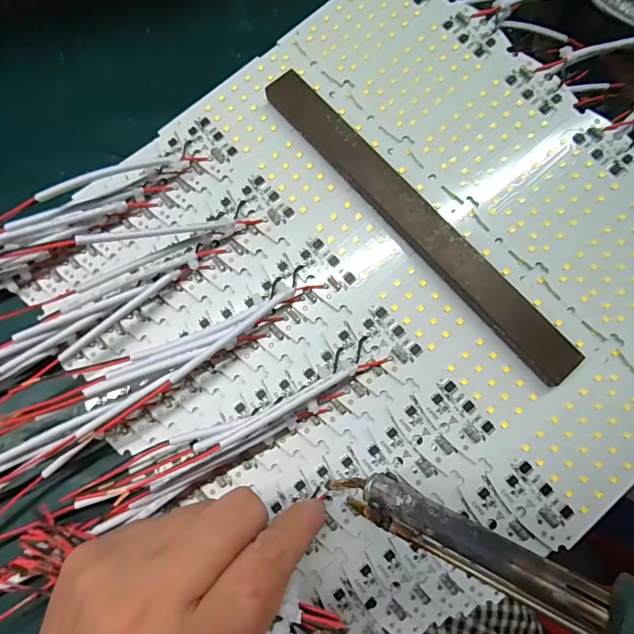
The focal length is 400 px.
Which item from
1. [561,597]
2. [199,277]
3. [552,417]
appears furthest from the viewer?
[199,277]

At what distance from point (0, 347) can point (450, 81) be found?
0.281m

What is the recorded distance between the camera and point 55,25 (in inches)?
11.34

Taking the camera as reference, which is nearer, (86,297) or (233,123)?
(86,297)

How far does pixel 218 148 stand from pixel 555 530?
0.260 meters

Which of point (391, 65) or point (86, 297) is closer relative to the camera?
point (86, 297)

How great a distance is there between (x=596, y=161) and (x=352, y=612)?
26.1cm

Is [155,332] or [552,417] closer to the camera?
[552,417]

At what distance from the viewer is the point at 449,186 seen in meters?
0.221

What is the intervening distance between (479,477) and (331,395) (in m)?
0.081

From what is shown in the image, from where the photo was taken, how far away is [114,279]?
209mm

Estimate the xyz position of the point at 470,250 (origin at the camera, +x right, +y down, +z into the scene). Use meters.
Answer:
(0.077, -0.033, 0.203)

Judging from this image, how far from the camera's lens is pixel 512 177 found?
0.712 ft

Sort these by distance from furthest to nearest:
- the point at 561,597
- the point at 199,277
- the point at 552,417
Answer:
the point at 199,277 > the point at 552,417 > the point at 561,597

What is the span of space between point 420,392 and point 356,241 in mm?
85

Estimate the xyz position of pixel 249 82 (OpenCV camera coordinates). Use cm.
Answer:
(-3.9, -13.8, 23.8)

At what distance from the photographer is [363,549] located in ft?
0.651

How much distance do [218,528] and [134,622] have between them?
3.5 cm

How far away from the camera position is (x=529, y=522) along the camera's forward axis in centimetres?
18.8

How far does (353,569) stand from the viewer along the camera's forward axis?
197 millimetres

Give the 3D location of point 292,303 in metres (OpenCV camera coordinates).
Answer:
(-0.013, -0.007, 0.215)

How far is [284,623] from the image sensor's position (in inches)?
5.49

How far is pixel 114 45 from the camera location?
291 millimetres
